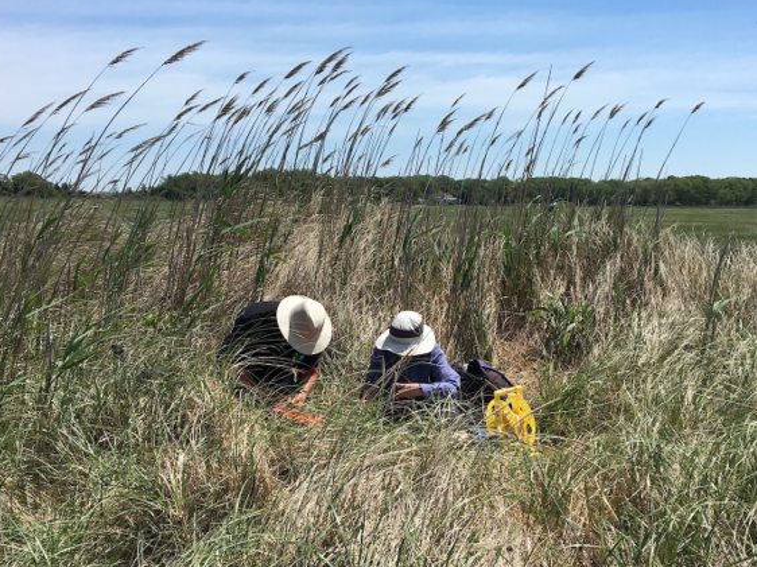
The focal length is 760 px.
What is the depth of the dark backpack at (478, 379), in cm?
415.2
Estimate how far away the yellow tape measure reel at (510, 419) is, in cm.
367.6
